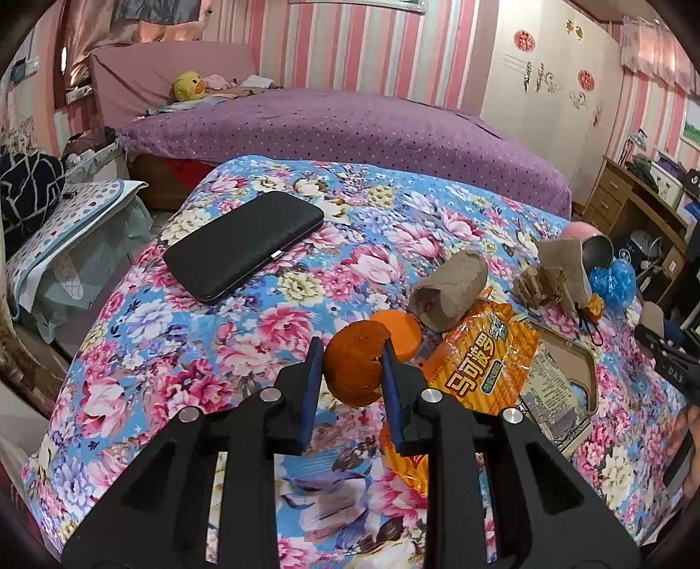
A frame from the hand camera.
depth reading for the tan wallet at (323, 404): No tan wallet in this image.
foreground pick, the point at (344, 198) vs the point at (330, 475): The point at (330, 475).
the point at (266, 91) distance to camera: 171.1 cm.
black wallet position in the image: (245, 245)
